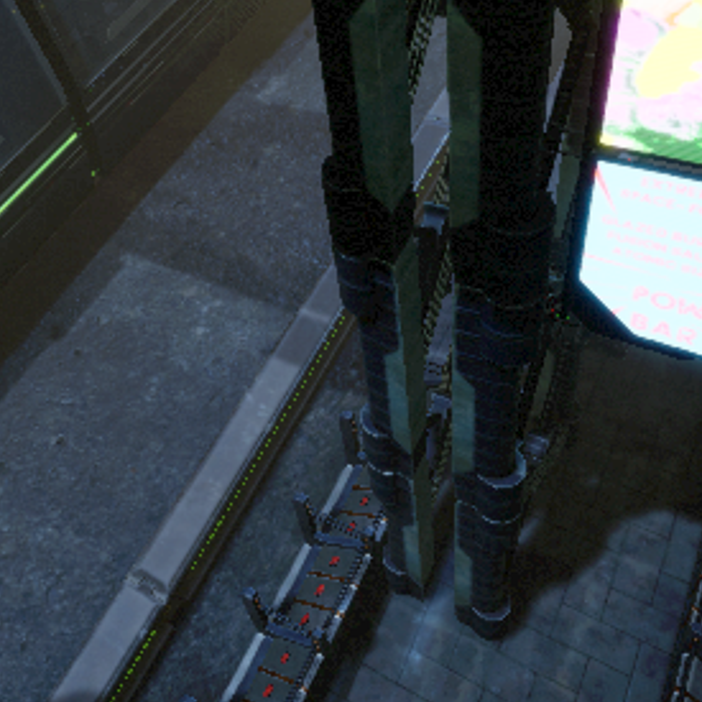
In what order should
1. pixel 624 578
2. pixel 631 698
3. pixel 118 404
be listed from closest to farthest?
1. pixel 631 698
2. pixel 624 578
3. pixel 118 404

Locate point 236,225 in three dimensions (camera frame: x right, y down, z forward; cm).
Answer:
(-230, -249, 1580)

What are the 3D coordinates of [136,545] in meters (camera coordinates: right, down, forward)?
(-3.21, 2.78, 12.23)

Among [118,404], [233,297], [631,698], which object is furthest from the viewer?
[233,297]

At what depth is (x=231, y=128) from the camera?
57.6 ft

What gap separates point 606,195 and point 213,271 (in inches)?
450

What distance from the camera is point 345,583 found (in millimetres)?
9472

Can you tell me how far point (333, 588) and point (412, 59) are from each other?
661 cm

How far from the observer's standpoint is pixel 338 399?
13224 mm

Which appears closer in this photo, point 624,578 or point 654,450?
point 624,578

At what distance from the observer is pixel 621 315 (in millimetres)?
5135

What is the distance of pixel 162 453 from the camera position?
13.1m

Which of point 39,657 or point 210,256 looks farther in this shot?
point 210,256

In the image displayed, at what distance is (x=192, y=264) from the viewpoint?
15.3 meters

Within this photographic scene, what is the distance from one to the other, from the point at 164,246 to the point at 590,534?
897cm

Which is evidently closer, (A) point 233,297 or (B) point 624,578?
(B) point 624,578

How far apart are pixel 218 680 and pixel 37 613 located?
9.86 feet

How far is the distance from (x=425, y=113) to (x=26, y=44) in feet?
27.7

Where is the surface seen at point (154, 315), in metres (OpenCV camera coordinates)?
(-3.63, -0.68, 14.67)

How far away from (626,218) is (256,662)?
7392 mm

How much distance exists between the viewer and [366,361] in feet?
22.2

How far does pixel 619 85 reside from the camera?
3883 millimetres

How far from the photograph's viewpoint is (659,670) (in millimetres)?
10032
